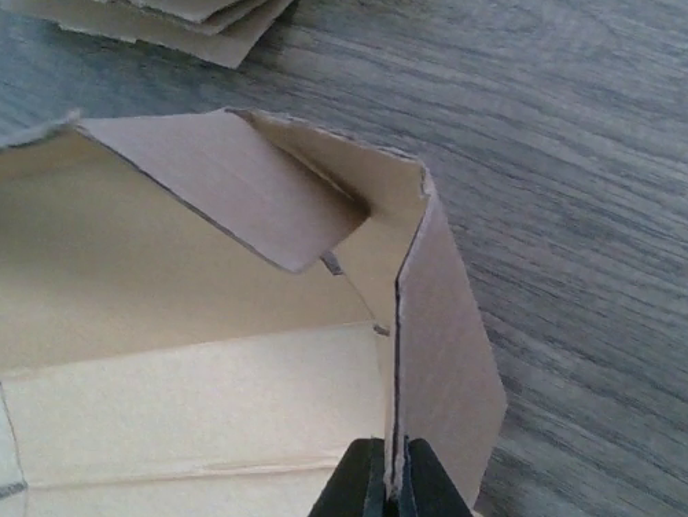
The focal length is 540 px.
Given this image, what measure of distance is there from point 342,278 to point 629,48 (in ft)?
0.534

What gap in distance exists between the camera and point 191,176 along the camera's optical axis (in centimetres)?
10.4

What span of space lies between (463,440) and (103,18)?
0.280m

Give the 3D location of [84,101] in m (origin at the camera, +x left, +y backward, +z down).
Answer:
(0.145, -0.311, -0.088)

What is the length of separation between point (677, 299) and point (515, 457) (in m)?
0.083

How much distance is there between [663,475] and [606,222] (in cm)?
9.4

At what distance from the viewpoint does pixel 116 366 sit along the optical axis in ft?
0.758

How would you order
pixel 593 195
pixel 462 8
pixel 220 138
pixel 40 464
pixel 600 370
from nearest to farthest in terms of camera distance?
pixel 220 138, pixel 600 370, pixel 593 195, pixel 40 464, pixel 462 8

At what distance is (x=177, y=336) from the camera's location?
0.713 feet

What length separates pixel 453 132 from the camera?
23.6 cm

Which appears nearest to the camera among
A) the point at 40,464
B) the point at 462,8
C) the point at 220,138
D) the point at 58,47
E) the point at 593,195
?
the point at 220,138

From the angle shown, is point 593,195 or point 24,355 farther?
point 24,355

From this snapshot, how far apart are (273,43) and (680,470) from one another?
0.262 meters

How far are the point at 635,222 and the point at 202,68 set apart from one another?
22.6cm

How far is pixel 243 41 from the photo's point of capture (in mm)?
269

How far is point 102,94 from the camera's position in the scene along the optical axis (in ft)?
1.012

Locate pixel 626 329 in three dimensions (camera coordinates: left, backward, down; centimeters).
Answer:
(-10.4, -18.9, 2.6)

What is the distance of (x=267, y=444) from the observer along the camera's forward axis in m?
0.204

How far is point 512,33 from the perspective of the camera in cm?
24.3

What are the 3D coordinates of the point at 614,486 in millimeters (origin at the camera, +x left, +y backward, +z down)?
(-93, -175, 78)

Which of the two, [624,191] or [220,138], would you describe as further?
[624,191]

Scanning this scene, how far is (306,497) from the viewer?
0.196 meters

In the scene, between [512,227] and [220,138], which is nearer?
[220,138]
